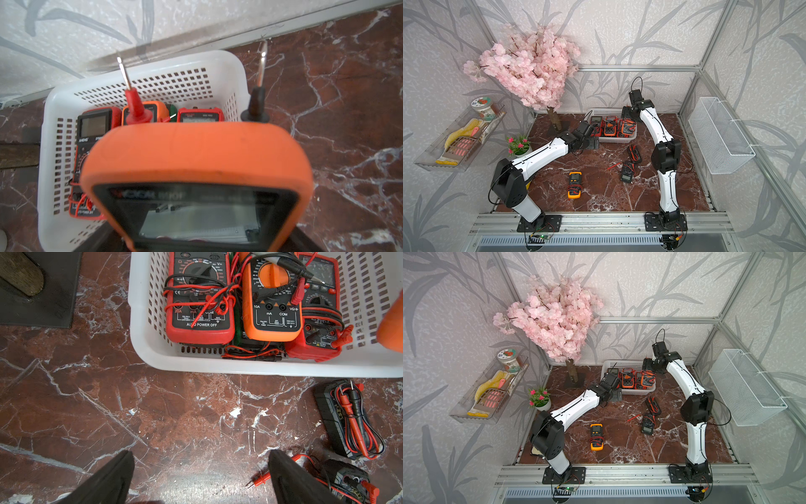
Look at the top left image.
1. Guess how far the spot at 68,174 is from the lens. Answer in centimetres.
roughly 26.9 centimetres
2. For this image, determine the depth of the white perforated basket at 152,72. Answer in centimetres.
roughly 21.0 centimetres
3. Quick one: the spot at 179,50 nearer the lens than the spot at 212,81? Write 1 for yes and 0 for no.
0
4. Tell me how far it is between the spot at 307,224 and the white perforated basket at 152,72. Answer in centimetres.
roughly 33.4 centimetres
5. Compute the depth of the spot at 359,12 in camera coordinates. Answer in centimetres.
roughly 24.2 centimetres
